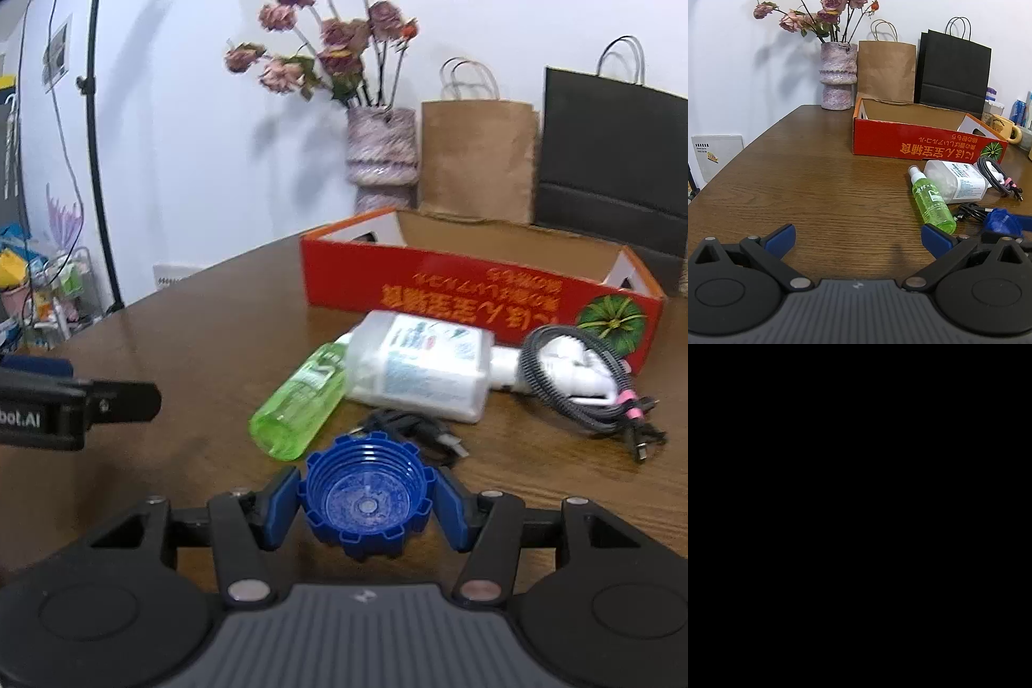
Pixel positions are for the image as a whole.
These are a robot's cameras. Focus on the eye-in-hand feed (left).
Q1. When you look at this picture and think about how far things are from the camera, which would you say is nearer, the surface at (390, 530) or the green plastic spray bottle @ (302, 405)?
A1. the surface at (390, 530)

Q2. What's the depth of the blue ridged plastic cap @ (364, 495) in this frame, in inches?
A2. 5.2 in

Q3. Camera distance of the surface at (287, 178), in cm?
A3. 86.8 cm

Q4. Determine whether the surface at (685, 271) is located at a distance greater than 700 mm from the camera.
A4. no

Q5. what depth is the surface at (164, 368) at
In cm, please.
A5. 30.2 cm

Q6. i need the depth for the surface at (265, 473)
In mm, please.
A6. 196 mm

